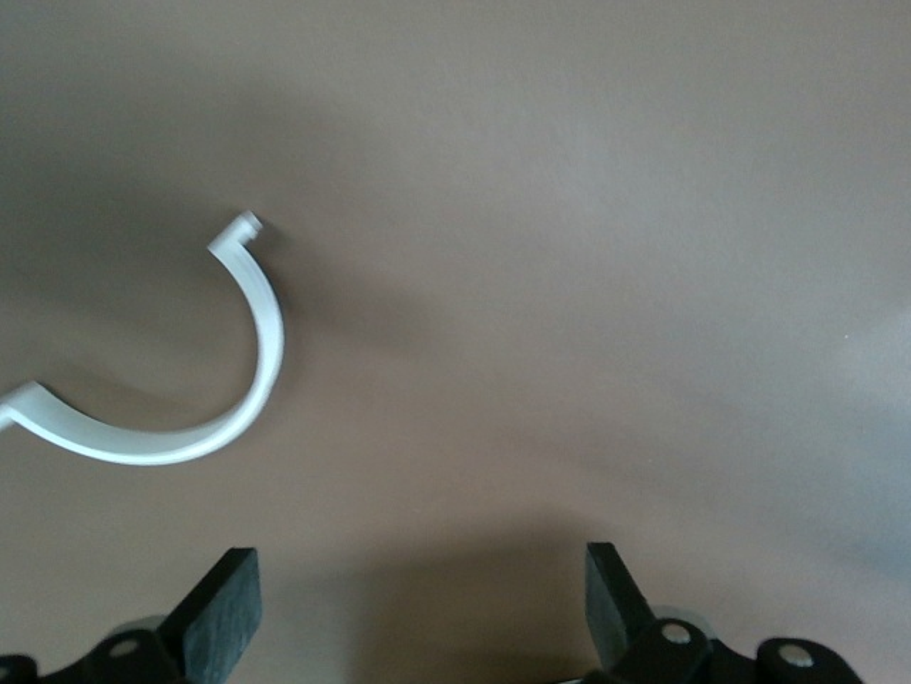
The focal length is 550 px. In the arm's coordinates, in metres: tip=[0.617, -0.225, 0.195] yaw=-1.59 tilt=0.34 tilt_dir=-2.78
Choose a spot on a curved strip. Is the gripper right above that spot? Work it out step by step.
Curved strip: pixel (30, 406)
Going straight down, the gripper lands at: (400, 322)
Error right in the image ≈ -0.221 m
Error up in the image ≈ -0.033 m
Image right, in the arm's axes = (cos(yaw), sin(yaw)) = (cos(-1.59), sin(-1.59)) = (-0.019, -1.000)
Image up, in the arm's axes = (-sin(yaw), cos(yaw)) = (1.000, -0.019)
Move = error right × image right + error up × image up = -0.221 × (-0.019, -1.000) + (-0.033) × (1.000, -0.019) = (-0.029, 0.222) m
New position = tip + move = (0.617, -0.225) + (-0.029, 0.222) = (0.588, -0.003) m
Distance to move = √((-0.029)² + 0.222²) = 0.224 m
Lined up (within 0.02 m)? 0.224 ≥ 0.02, so no
